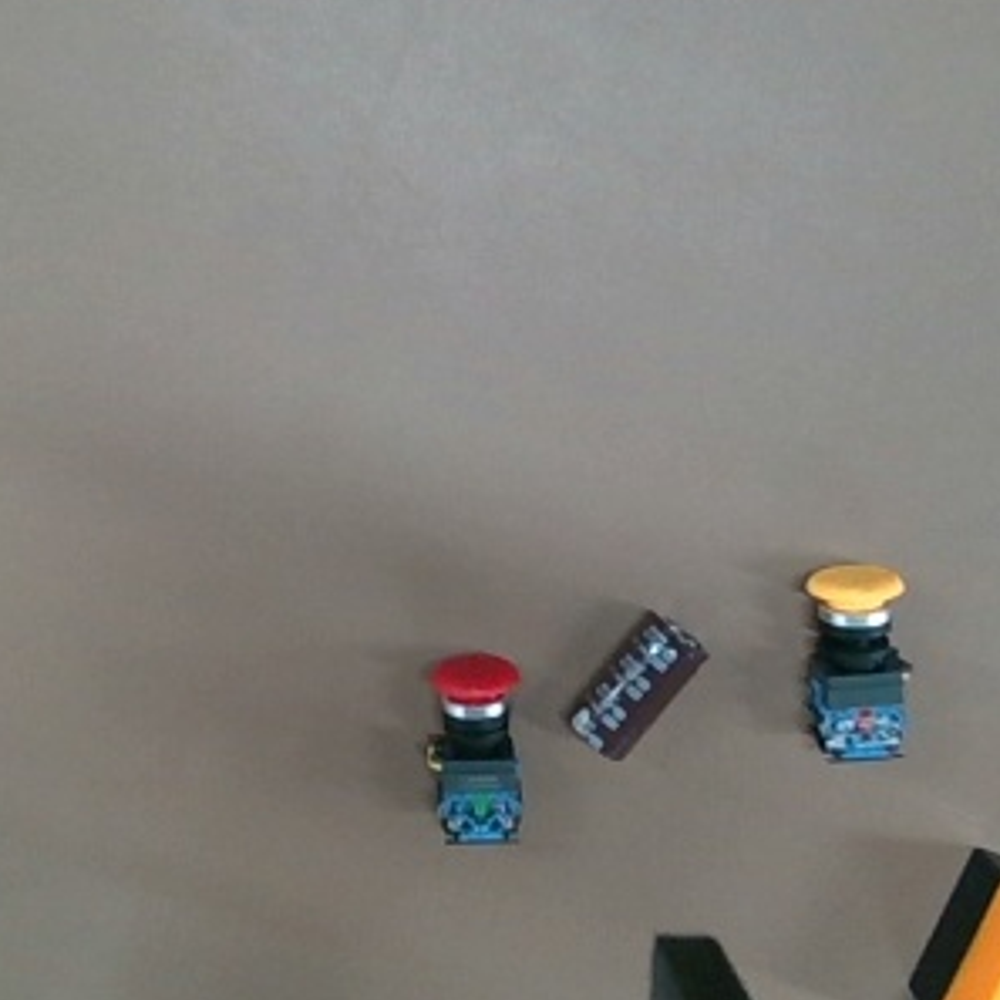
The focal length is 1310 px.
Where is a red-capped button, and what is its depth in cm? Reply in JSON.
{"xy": [469, 681], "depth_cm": 55.3}
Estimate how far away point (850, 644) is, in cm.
54.5
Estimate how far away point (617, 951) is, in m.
0.604
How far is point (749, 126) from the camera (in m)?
0.533
